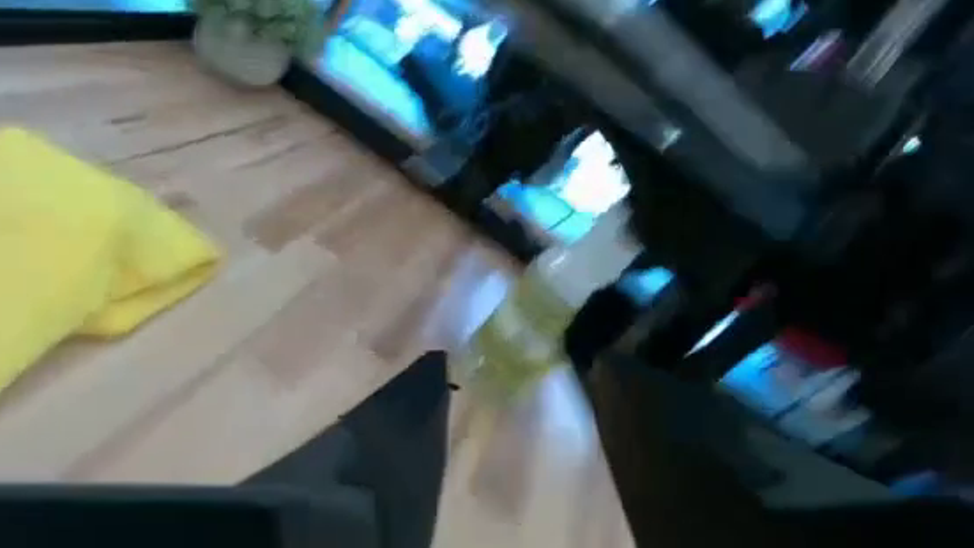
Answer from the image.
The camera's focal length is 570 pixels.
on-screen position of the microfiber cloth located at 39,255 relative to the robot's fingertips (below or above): Above.
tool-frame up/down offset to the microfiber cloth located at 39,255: 29 mm down.
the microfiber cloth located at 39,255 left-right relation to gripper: Left.
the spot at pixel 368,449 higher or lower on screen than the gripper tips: Lower.
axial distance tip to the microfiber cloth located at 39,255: 176 mm.
